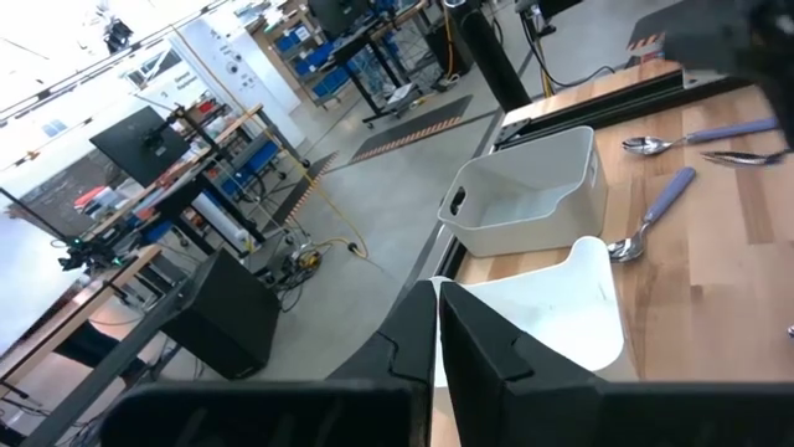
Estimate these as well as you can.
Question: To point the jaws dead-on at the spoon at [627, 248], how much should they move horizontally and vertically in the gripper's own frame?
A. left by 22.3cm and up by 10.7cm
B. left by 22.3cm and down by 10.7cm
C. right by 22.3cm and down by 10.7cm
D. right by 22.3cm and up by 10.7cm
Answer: C

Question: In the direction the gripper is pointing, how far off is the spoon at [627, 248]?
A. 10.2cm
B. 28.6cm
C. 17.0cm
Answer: B

